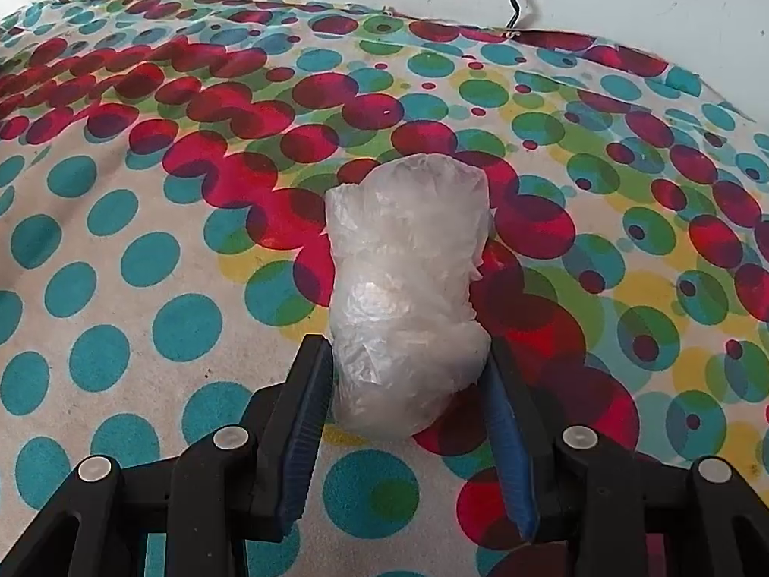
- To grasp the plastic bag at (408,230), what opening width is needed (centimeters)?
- 3.2 centimeters.
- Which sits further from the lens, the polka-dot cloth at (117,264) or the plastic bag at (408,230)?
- The polka-dot cloth.
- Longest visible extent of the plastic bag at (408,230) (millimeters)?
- 71 millimeters.
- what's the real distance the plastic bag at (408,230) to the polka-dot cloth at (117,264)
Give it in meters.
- 0.113 meters.
